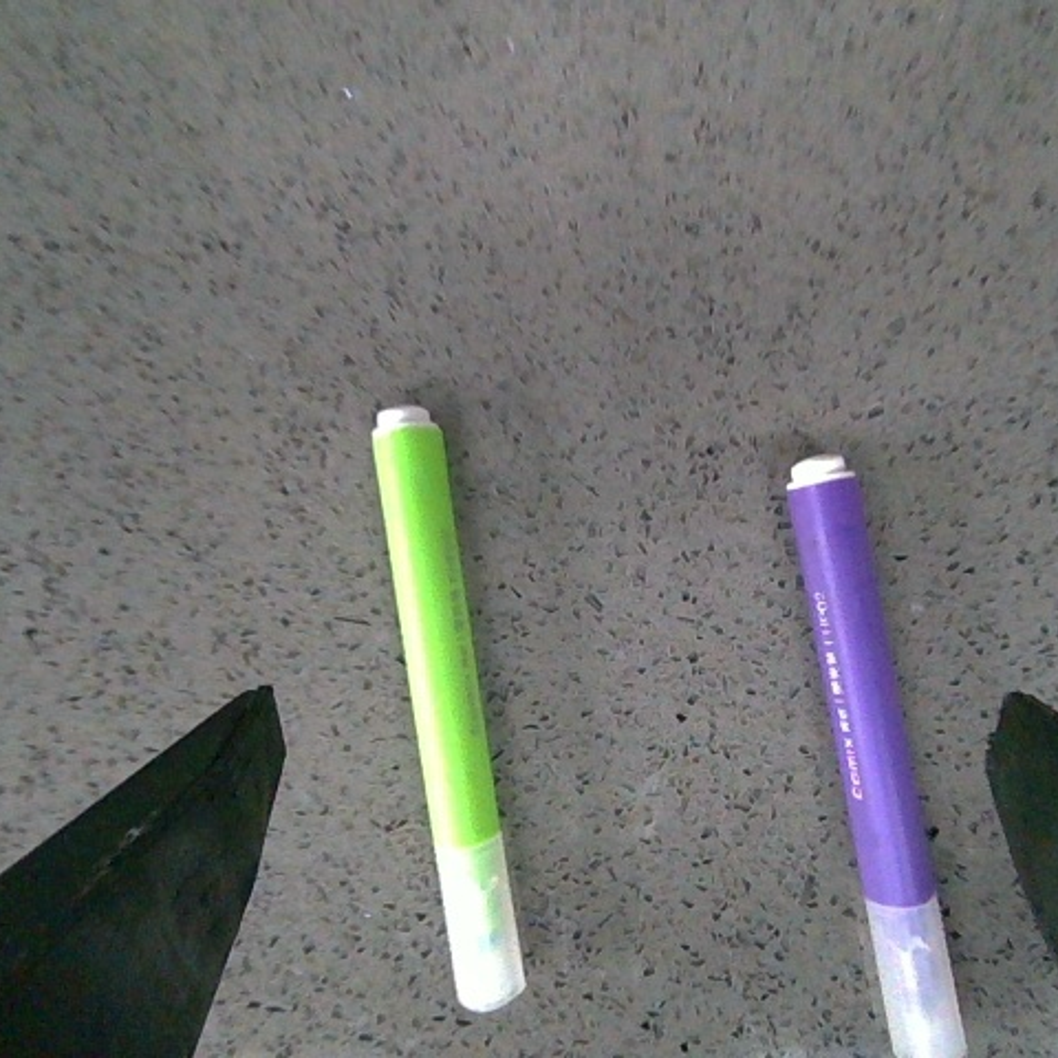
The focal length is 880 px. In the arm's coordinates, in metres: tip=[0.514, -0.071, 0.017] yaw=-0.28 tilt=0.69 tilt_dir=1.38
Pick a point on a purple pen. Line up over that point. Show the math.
Purple pen: pixel (825, 497)
Spot straight below the gripper: (613, 707)
Offset right in the picture ~ 0.044 m
Offset up in the picture ~ 0.045 m
Picture right, in the arm's axes = (cos(yaw), sin(yaw)) = (cos(-0.28), sin(-0.28)) = (0.961, -0.276)
Picture up, in the arm's axes = (-sin(yaw), cos(yaw)) = (0.276, 0.961)
Move = offset right * picture right + offset up * picture up = 0.044 * (0.961, -0.276) + 0.045 * (0.276, 0.961) = (0.055, 0.031) m
Goal = tip + move = (0.514, -0.071) + (0.055, 0.031) = (0.569, -0.040) m
Distance to move = sqrt(0.055**2 + 0.031**2) = 0.063 m
Lined up before the move (within 0.02 m)? 0.063 >= 0.02, so no
